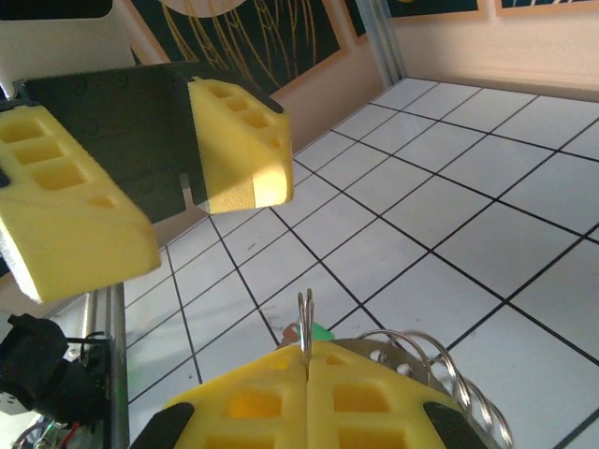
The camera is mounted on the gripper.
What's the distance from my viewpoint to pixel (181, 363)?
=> About 18.4 inches from the camera.
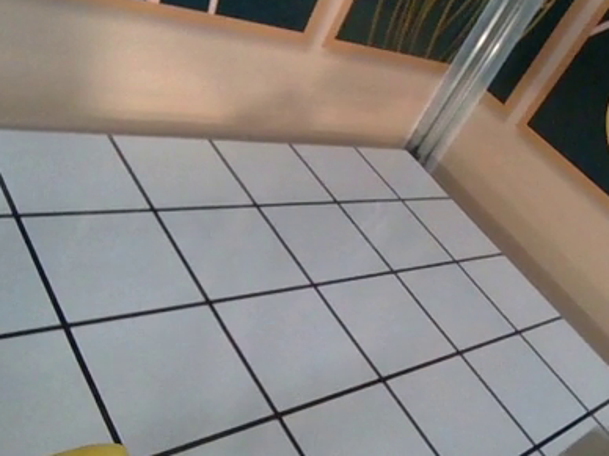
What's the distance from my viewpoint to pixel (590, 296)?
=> About 28.1 inches from the camera.
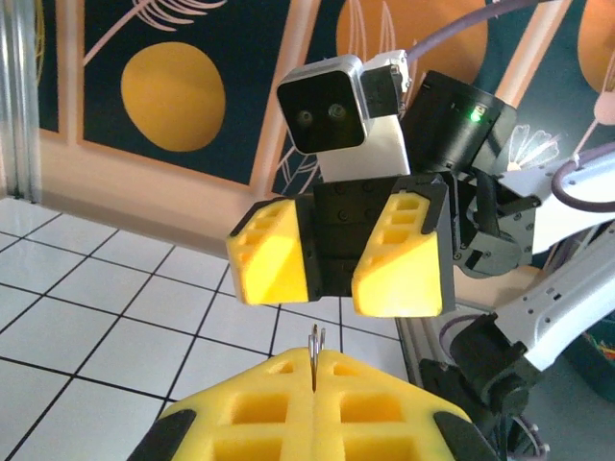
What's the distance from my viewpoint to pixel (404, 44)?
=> About 23.0 inches from the camera.
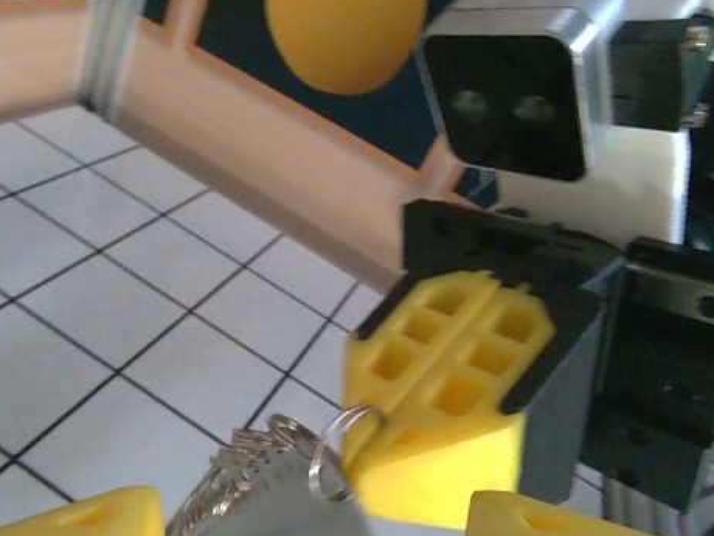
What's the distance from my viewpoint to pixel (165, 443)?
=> About 16.0 inches from the camera.
